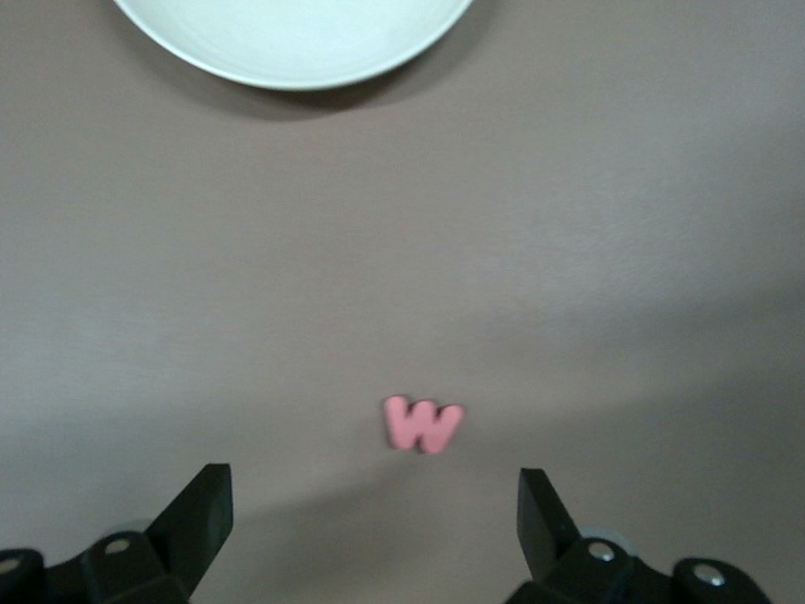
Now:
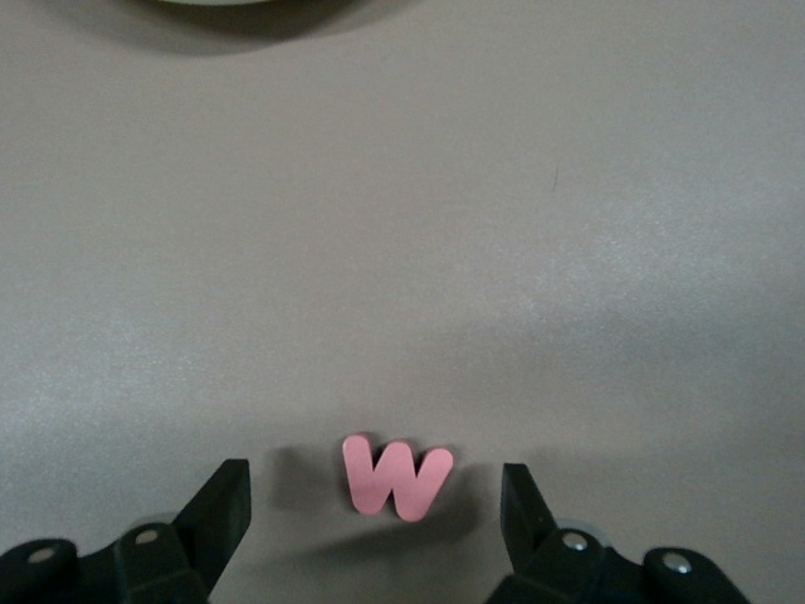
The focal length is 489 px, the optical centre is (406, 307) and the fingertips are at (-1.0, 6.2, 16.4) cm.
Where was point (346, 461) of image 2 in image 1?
[386, 413]
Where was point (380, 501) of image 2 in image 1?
[410, 441]
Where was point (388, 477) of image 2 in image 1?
[415, 425]
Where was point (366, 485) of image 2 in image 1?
[400, 430]
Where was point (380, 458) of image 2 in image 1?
[410, 412]
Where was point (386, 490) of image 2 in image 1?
[414, 433]
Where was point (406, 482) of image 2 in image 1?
[429, 428]
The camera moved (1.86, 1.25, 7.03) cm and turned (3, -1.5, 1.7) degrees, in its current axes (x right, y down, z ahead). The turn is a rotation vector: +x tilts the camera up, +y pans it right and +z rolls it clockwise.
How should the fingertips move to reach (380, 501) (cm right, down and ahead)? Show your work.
Same point in image 1: (410, 441)
Lens distortion: small
With the camera's turn undone = (410, 441) rotated by (-3, 1.5, -1.7) degrees = (427, 469)
Shift in x = 427 - 380 = 47 px
Pixels from centre = 427 - 406 = 21 px
Depth = (focal length * move right - pixels from centre * move ahead) / shift = (489 * 1.86 - 21 * 7.03) / 47 = (909.54 - 147.63) / 47 = 761.91 / 47 = 16.2 cm
Right of the camera = (x - centre x) * depth / focal length = (380 - 406) * 16.2 / 489 = -0.9 cm
Down from the camera = (y - centre y) * depth / focal length = (501 - 307) * 16.2 / 489 = 6.4 cm
From the fingertips = (right, down, depth) - fingertips = (-0.9, 6.4, 16.2) - (-1.0, 6.2, 16.4) = (0.1, 0.2, -0.2) cm
Between the fingers? yes
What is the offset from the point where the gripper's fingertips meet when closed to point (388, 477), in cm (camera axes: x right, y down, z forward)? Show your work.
Same point in image 1: (415, 425)
Lens distortion: small
With the camera's turn undone = (415, 425) rotated by (-3, 1.5, -1.7) degrees = (432, 452)
Shift in x = 432 - 388 = 44 px
Pixels from centre = 432 - 406 = 26 px
Depth = (focal length * move right - pixels from centre * move ahead) / shift = (489 * 1.86 - 26 * 7.03) / 44 = (909.54 - 182.78) / 44 = 726.76 / 44 = 16.5 cm
Right of the camera = (x - centre x) * depth / focal length = (388 - 406) * 16.5 / 489 = -0.6 cm
Down from the camera = (y - centre y) * depth / focal length = (477 - 307) * 16.5 / 489 = 5.7 cm
From the fingertips = (right, down, depth) - fingertips = (-0.6, 5.7, 16.5) - (-1.0, 6.2, 16.4) = (0.4, -0.5, 0.1) cm
Between the fingers? yes
